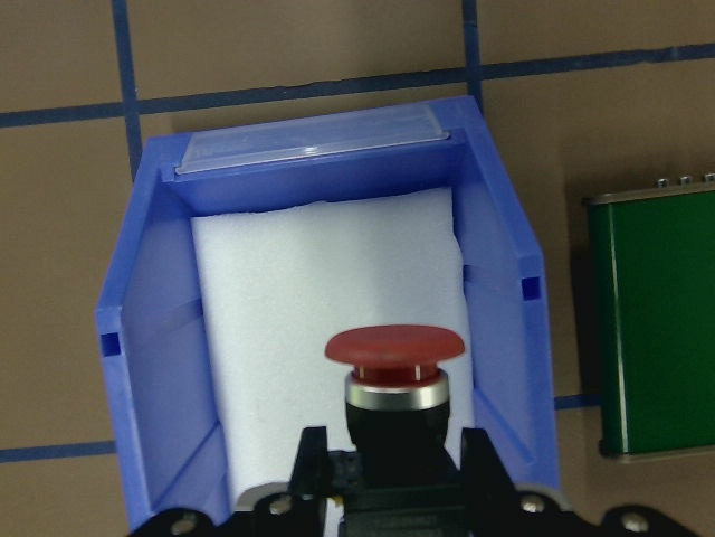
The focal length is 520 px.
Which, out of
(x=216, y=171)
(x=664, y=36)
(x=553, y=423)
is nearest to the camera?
(x=553, y=423)

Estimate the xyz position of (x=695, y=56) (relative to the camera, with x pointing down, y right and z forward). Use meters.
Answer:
(-0.150, 0.235, 0.362)

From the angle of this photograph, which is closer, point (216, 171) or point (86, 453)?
point (216, 171)

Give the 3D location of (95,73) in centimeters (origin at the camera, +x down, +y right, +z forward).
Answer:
(-13.6, -18.2, 35.6)

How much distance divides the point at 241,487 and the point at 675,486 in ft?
1.045

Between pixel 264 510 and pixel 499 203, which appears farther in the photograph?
pixel 499 203

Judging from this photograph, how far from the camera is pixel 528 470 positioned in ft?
0.793

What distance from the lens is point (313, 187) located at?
32.2 centimetres

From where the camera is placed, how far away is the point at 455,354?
0.135 metres

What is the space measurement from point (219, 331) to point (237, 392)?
4.2cm

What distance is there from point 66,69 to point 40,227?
0.362 ft

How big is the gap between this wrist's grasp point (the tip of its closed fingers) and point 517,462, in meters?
0.120

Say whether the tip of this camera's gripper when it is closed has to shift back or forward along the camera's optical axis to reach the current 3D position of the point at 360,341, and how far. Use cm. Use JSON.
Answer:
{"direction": "back", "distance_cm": 2.5}

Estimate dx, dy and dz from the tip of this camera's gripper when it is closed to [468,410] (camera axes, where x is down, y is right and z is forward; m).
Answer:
(0.036, 0.060, 0.186)

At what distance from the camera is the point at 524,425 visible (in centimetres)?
24.6

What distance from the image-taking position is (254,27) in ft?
1.165

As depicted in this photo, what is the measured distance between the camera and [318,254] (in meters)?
0.338

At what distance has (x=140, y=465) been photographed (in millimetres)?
237

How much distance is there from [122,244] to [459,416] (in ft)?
0.765

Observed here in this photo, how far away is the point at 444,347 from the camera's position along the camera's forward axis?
133 mm

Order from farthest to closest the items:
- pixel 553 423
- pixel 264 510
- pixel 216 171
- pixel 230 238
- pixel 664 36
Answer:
1. pixel 664 36
2. pixel 230 238
3. pixel 216 171
4. pixel 553 423
5. pixel 264 510

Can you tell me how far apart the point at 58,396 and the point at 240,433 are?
0.464 feet

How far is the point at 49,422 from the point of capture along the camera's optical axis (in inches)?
14.72

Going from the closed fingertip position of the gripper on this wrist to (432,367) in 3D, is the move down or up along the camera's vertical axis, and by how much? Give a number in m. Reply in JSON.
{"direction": "up", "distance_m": 0.032}

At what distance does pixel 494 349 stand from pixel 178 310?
0.594 feet

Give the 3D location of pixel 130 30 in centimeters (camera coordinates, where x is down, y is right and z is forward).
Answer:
(-16.4, -15.8, 35.4)

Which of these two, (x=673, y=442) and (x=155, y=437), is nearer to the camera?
(x=155, y=437)
